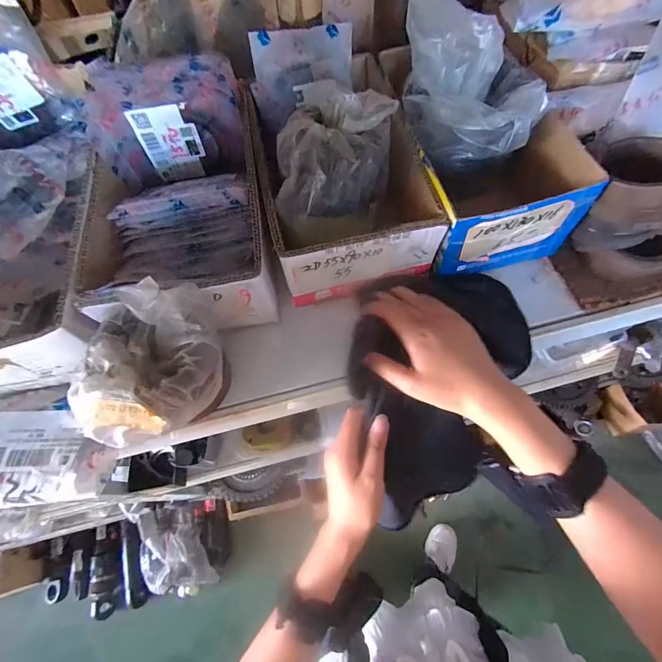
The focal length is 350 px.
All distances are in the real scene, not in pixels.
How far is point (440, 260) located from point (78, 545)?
4.772 ft

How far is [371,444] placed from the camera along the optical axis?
0.326 meters

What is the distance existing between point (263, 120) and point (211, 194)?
14.1cm

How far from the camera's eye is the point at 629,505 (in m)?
0.265

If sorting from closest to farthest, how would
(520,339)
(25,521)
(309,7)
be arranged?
1. (520,339)
2. (309,7)
3. (25,521)

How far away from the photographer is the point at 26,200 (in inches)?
14.63

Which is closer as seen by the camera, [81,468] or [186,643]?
[81,468]

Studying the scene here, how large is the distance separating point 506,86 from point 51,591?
1690mm

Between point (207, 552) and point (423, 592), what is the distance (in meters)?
0.946

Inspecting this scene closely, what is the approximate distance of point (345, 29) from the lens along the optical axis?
1.256 feet

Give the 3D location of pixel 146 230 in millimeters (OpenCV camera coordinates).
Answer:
(-182, -99, 345)

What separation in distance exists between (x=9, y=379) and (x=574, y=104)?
56.9 cm

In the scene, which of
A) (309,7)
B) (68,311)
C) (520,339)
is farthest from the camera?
(309,7)

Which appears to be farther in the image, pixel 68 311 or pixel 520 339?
pixel 520 339

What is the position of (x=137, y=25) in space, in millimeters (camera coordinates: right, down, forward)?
(-238, -375, 430)

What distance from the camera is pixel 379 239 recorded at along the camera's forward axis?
301 mm

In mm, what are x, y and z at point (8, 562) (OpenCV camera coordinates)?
(-964, 690, 1043)

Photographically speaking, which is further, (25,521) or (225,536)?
(225,536)

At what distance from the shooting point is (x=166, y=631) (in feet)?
3.665

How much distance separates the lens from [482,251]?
33.7cm

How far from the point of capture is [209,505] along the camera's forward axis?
1.218 m

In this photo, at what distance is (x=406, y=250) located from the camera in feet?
1.063

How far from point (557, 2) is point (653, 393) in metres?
1.197
